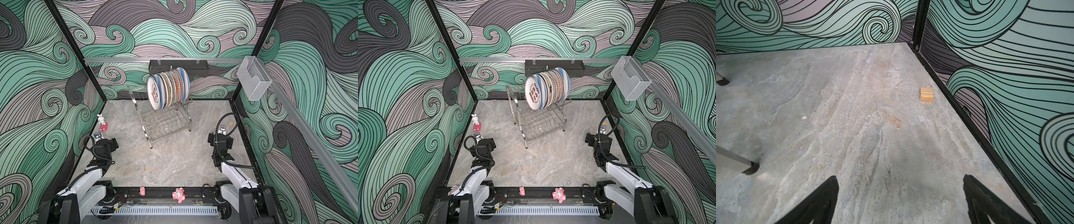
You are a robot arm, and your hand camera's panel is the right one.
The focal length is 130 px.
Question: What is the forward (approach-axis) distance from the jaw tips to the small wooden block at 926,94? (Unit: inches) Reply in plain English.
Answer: The remaining forward travel before the fingers are even with the small wooden block at 926,94 is 8.5 inches.

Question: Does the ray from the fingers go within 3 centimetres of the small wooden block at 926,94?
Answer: No

